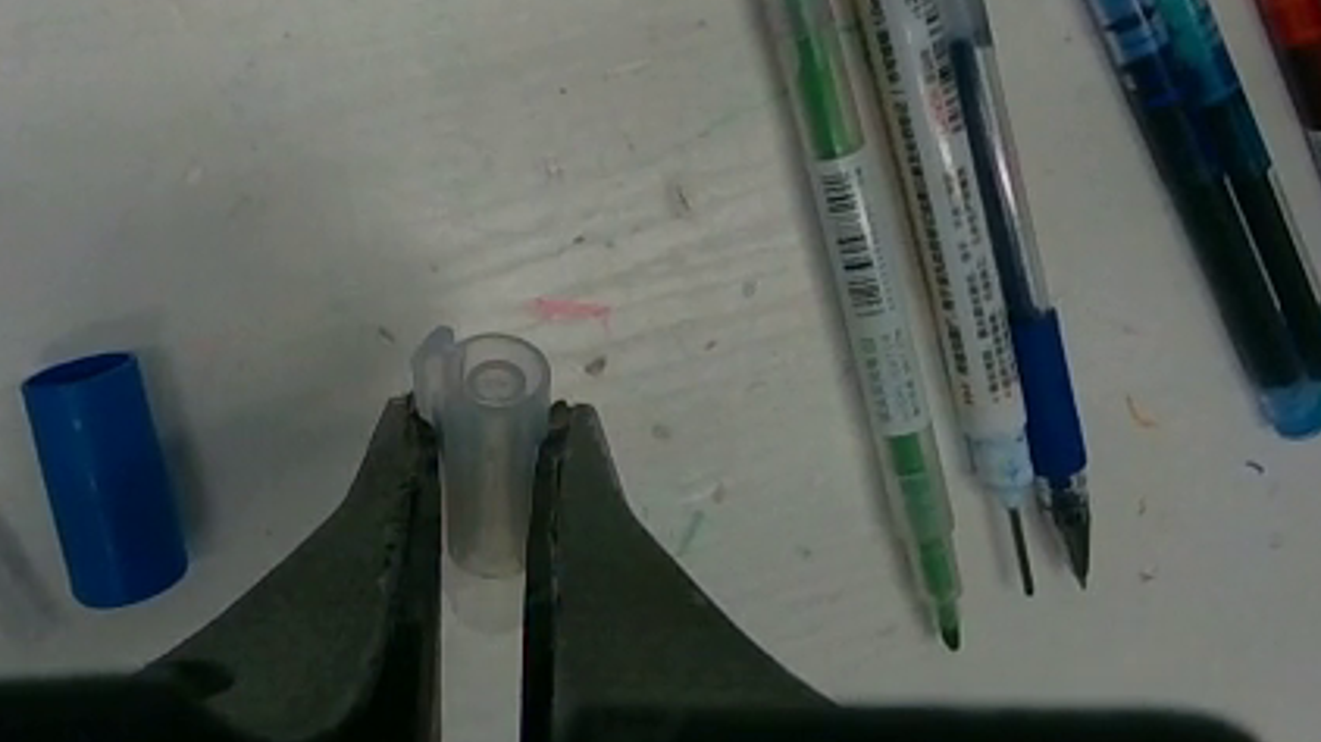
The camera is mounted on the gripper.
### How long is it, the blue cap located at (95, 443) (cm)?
3.2

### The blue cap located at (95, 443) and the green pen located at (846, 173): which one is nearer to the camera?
blue cap

